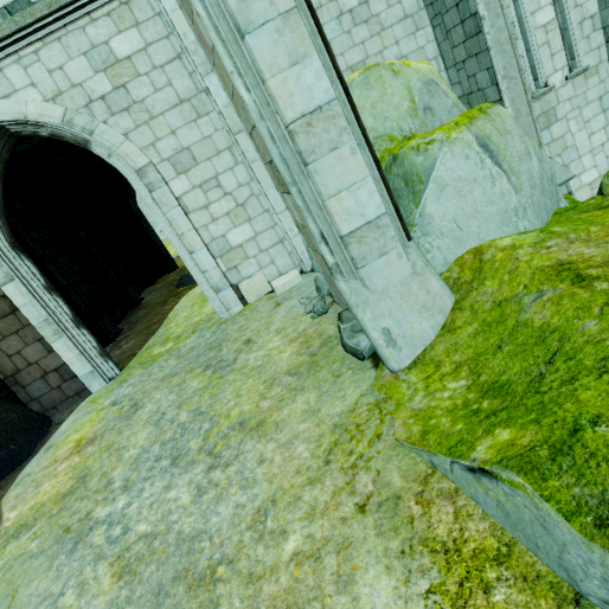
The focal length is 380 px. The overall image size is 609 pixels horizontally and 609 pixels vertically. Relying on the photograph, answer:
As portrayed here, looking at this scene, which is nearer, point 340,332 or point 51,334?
point 340,332

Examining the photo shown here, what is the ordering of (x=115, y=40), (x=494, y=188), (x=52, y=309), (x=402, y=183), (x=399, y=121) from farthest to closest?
(x=52, y=309), (x=115, y=40), (x=399, y=121), (x=402, y=183), (x=494, y=188)

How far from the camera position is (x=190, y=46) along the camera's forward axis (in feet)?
19.8

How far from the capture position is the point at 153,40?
6.19 metres

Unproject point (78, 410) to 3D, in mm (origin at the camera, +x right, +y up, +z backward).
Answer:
(-4263, -1990, -7217)

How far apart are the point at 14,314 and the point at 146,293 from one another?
30.2 ft

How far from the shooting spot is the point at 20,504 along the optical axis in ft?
16.8

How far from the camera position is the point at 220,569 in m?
2.77

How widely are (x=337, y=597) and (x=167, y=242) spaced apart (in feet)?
117

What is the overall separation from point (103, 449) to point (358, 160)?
502 centimetres

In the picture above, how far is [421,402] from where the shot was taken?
313cm

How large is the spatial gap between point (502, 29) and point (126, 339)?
446 inches

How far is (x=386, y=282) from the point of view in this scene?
12.2 feet

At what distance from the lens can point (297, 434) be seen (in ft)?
11.8

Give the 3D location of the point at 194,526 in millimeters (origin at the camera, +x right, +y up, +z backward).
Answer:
(-917, -1852, -3241)

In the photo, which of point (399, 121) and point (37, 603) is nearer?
point (37, 603)

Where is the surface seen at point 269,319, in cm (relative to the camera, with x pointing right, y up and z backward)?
(-60, -24, -653)

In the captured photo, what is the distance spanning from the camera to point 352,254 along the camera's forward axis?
357cm

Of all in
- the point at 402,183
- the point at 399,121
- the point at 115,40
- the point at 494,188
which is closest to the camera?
the point at 494,188

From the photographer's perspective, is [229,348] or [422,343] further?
[229,348]

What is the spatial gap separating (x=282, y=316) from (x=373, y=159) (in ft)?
11.0

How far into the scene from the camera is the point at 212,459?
3.91 meters

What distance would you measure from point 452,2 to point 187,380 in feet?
28.7
